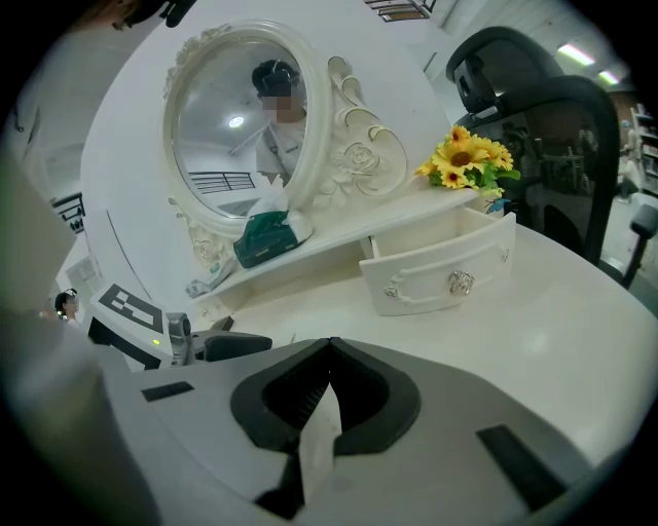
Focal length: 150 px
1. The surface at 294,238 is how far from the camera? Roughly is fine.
271 mm or so.
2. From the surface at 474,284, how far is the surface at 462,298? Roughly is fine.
approx 19 mm
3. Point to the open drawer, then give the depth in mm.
437,270, 125 mm
